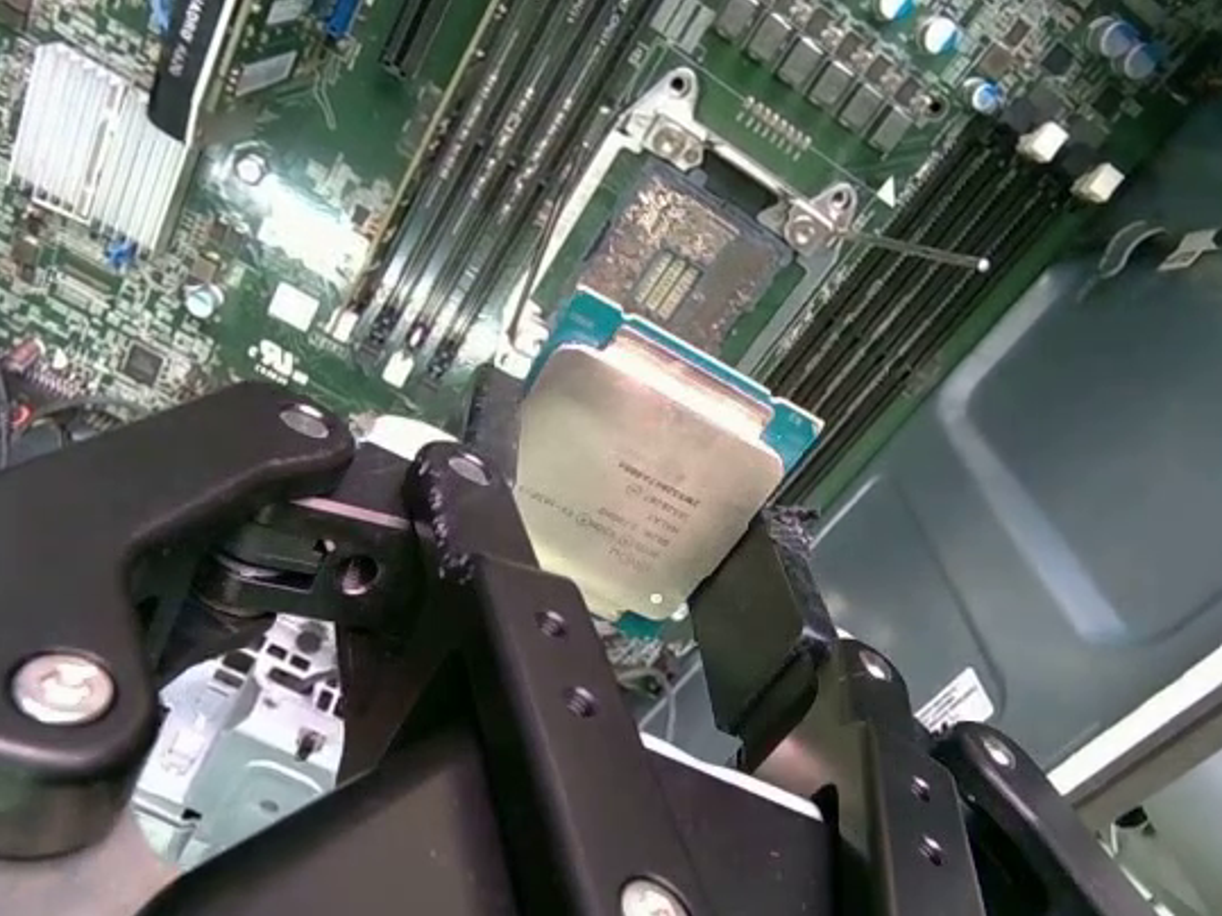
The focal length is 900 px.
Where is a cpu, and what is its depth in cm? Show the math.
Position in the image: (651, 477)
Edge pixels: (520, 407), (742, 535)
Span in pixels = √((742 - 520)² + (535 - 407)²) = 256 px
Physical span ≈ 4.2 cm
Distance from the camera = focal length · physical span / span in pixels = 900 · 4.2 / 256 = 14.8 cm
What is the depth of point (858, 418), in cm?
28.8
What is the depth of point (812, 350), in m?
0.277
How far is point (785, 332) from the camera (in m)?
0.276
